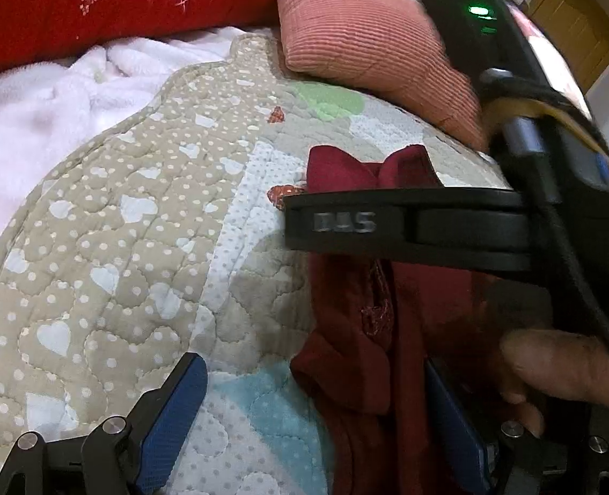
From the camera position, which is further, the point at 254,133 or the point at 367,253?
the point at 254,133

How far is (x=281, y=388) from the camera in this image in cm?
11.4

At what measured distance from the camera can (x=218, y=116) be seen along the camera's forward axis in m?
0.219

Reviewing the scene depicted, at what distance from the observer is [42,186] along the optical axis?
0.368 feet

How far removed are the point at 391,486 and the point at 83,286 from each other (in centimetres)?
13.1

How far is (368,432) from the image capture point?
10.0 cm

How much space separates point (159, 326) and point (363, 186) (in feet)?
0.429

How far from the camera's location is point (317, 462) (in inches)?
3.87

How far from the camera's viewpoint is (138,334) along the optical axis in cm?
10.2

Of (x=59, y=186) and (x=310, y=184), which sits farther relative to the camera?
(x=310, y=184)

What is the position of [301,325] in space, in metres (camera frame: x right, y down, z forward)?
(-0.001, 0.033, 0.138)

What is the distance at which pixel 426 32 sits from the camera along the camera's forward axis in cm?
34.3

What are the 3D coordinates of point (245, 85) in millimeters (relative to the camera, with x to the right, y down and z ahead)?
(-54, -149, 272)

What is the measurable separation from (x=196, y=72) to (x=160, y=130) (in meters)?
0.106

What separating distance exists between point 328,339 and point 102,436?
0.085 metres

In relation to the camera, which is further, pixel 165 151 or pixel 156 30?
pixel 156 30

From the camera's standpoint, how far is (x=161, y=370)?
0.098m

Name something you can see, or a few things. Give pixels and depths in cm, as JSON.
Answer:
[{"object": "small garment", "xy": [380, 401], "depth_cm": 10.4}, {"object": "patchwork quilt", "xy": [111, 260], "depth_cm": 11.4}]
